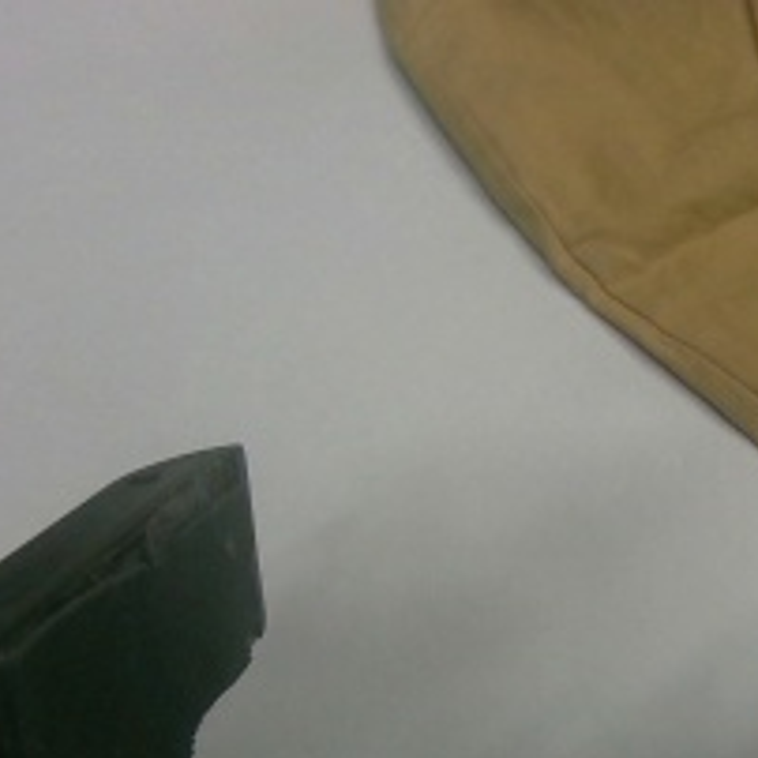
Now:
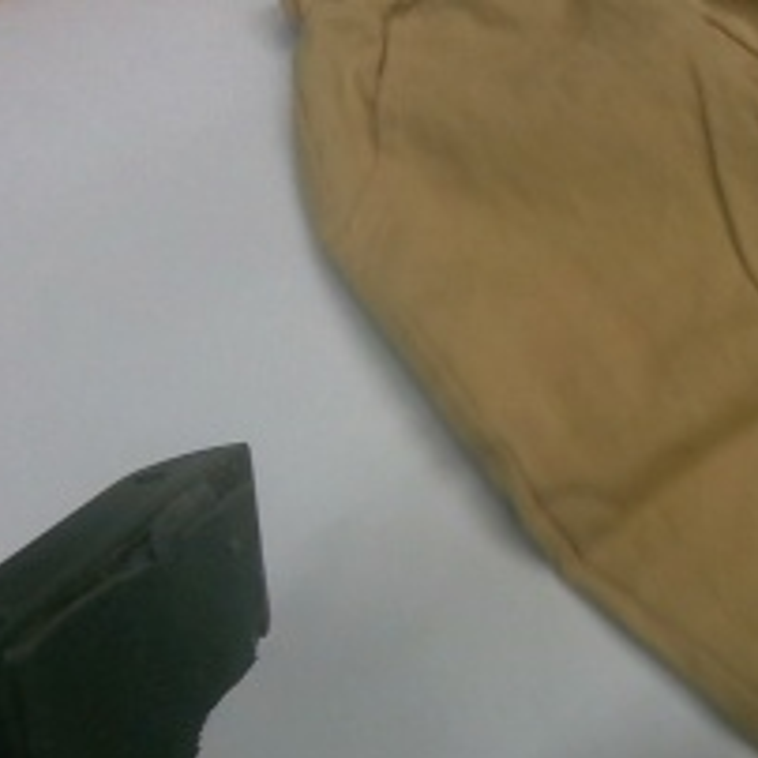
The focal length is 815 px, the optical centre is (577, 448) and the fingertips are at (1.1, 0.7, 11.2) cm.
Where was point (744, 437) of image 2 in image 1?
[757, 209]
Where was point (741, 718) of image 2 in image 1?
[738, 410]
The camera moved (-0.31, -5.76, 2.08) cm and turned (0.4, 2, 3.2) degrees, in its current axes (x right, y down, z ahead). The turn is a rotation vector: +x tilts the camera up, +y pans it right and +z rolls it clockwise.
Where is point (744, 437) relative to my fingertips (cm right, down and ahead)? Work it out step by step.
Match in image 1: (757, 209)
Lens distortion: small
Without the rotation = (757, 209) rotated by (-0.4, -2, -3.2) degrees = (714, 208)
Disparity in y = 208 - 437 = -229 px
Pixels from centre = 208 - 448 = -240 px
Depth = (focal length × move down - pixels from centre × move ahead) / disparity = (815 × (-5.76) - (-240) × 2.08) / (-229) = (-4694.4 - (-499.2)) / (-229) = -4195.2 / (-229) = 18.3 cm
Right of the camera = (x - centre x) × depth / focal length = (744 - 577) × 18.3 / 815 = 3.7 cm
Down from the camera = (y - centre y) × depth / focal length = (437 - 448) × 18.3 / 815 = -0.2 cm
From the fingertips = (right, down, depth) - fingertips = (3.7, -0.2, 18.3) - (1.1, 0.7, 11.2) = (2.6, -0.9, 7.1) cm
Between the fingers? no
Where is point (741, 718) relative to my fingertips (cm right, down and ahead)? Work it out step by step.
Match in image 1: (738, 410)
Lens distortion: small
Without the rotation = (738, 410) rotated by (-0.4, -2, -3.2) degrees = (706, 408)
Disparity in y = 408 - 718 = -310 px
Pixels from centre = 408 - 448 = -40 px
Depth = (focal length × move down - pixels from centre × move ahead) / disparity = (815 × (-5.76) - (-40) × 2.08) / (-310) = (-4694.4 - (-83.2)) / (-310) = -4611.2 / (-310) = 14.9 cm
Right of the camera = (x - centre x) × depth / focal length = (741 - 577) × 14.9 / 815 = 3.0 cm
Down from the camera = (y - centre y) × depth / focal length = (718 - 448) × 14.9 / 815 = 4.9 cm
From the fingertips = (right, down, depth) - fingertips = (3.0, 4.9, 14.9) - (1.1, 0.7, 11.2) = (1.9, 4.2, 3.7) cm
Between the fingers? no
